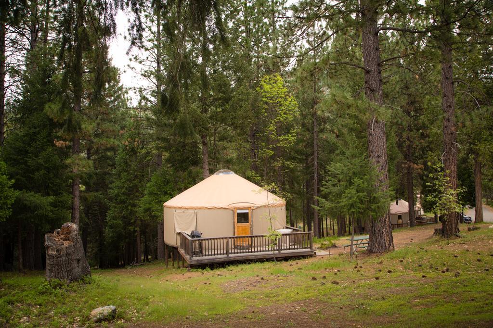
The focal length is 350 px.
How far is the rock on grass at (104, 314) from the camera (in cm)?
518.4
